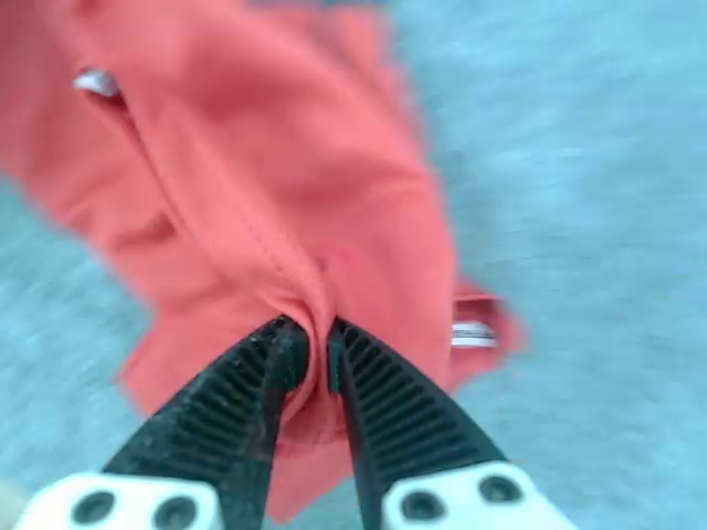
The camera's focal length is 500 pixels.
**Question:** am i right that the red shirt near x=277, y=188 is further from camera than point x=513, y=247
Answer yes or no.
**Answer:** No

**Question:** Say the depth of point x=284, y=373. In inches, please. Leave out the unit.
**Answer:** 4.6

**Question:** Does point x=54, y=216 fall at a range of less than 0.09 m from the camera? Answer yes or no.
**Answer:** No

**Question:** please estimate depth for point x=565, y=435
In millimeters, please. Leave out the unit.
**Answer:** 251

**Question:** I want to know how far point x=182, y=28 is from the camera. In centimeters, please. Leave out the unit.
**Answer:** 15.0

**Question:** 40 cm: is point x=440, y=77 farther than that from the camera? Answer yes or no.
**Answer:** No

